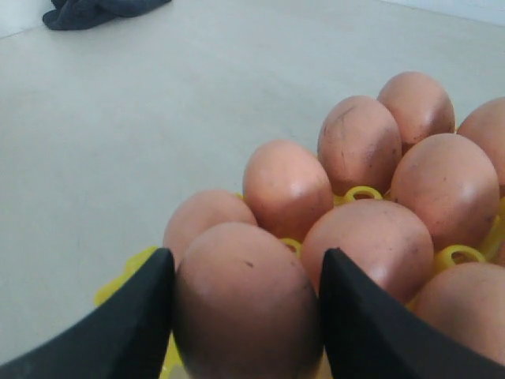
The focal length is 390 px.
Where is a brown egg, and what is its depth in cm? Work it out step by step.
Position in the image: (245, 303)
Edges: (175, 300), (316, 300)
Size in pixels = 316 − 175 = 141 px
Physical size ≈ 3.7 cm
Distance = focal length × physical size / size in pixels = 390 × 3.7 / 141 = 10.2 cm
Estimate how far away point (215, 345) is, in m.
0.092
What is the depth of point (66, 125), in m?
0.381
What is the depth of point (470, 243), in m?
0.165
